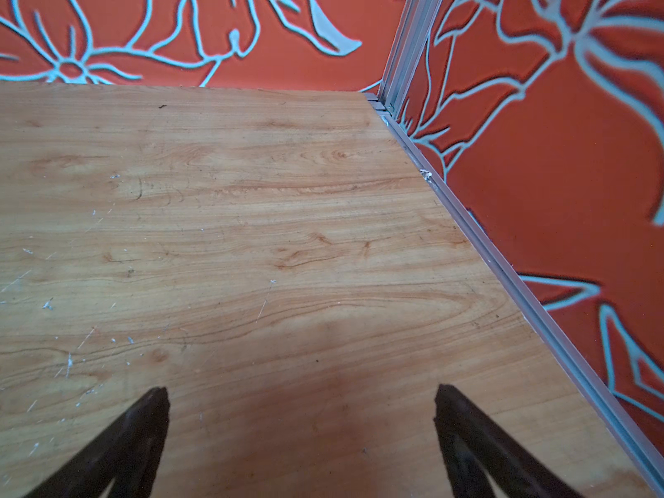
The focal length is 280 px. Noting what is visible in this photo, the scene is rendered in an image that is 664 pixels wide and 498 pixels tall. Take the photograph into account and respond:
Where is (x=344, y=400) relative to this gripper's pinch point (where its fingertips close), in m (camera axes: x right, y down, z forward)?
(0.016, 0.035, 0.073)

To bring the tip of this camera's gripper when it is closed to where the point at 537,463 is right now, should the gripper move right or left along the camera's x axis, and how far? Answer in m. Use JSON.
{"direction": "right", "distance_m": 0.056}

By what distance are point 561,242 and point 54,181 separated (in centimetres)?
46.8

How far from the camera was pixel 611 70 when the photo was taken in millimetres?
247

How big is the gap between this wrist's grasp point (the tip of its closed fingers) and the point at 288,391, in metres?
0.08

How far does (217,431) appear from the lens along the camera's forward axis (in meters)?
0.14

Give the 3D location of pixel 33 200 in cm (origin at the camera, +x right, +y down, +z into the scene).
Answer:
(-24.1, -3.7, 19.9)

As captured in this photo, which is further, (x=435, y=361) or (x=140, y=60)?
(x=140, y=60)

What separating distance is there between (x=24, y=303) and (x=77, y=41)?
0.34 meters

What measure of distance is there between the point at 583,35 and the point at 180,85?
446 mm

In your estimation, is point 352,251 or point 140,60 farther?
point 140,60

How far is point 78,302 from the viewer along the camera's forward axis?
0.16m

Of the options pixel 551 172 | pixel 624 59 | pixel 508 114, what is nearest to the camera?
pixel 624 59

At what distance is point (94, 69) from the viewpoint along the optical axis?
12.99 inches

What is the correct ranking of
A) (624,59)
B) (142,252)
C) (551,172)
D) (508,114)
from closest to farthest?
(142,252), (624,59), (551,172), (508,114)

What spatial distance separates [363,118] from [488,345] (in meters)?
0.30

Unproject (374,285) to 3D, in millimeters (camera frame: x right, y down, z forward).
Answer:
(32, 27, 225)

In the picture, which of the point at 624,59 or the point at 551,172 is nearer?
the point at 624,59

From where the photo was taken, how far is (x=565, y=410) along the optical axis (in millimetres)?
199

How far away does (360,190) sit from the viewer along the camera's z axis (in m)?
0.29

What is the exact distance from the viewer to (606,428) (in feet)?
0.65

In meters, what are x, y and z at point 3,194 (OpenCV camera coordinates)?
(-0.265, -0.041, 0.196)

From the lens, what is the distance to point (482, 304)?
23.7 cm

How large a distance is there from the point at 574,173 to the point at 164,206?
368 millimetres

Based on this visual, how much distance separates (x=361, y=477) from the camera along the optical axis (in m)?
0.15

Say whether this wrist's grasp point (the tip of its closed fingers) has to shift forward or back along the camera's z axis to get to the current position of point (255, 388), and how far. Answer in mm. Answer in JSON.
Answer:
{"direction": "forward", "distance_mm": 65}

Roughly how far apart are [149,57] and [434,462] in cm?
49.2
